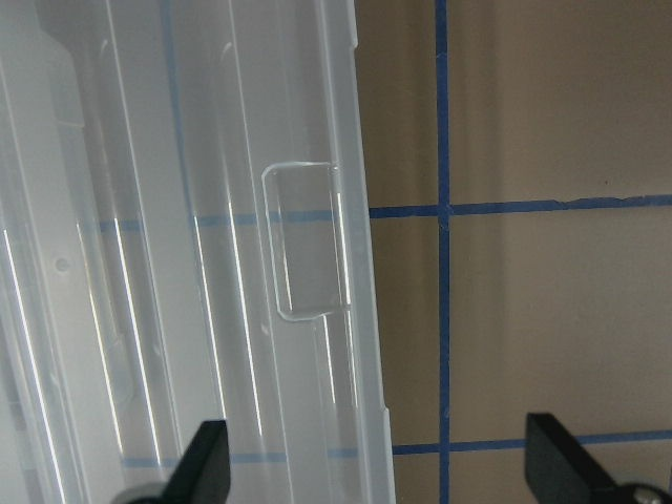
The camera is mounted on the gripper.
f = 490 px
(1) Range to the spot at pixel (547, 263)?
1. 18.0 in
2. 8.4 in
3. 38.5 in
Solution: 1
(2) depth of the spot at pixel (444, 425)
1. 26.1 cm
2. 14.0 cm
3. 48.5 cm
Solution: 3
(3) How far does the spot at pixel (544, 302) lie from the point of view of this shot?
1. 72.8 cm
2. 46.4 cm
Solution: 2
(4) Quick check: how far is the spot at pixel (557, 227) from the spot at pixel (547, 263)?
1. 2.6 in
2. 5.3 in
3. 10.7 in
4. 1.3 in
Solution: 4
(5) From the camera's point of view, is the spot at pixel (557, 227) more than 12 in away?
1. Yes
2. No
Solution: 1
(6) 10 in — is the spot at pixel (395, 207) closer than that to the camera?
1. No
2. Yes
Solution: 1
